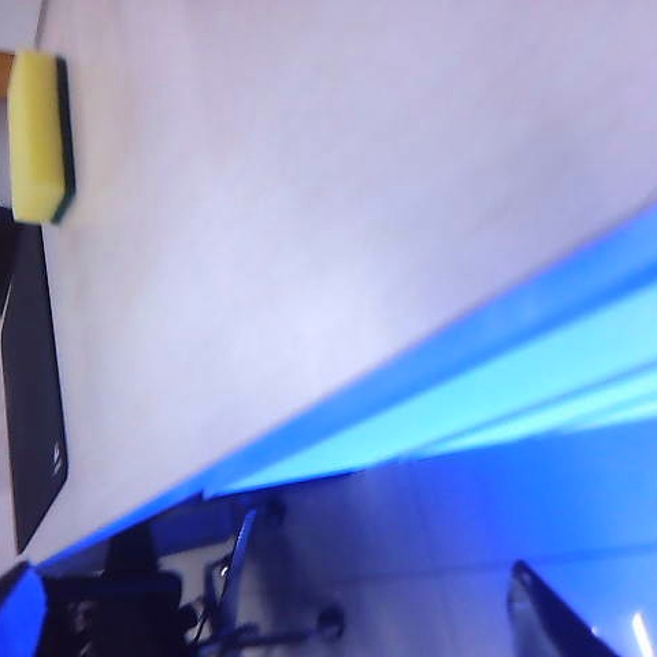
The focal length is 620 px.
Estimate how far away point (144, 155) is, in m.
0.304
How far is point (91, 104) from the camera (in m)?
0.388
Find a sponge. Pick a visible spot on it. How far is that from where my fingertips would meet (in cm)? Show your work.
Where the fingertips would meet: pixel (271, 568), depth ≈ 9.6 cm
Sponge: pixel (40, 130), depth ≈ 43.4 cm
Forward = object depth − fingertip depth = 43.4 − 9.6 = 33.8 cm
Right of the fingertips ≈ -19.2 cm
Down from the fingertips ≈ -17.3 cm
Total distance = √(forward² + right² + down²) = √(33.8² + (-19.2)² + (-17.3)²) = 42.5 cm
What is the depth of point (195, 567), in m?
1.859
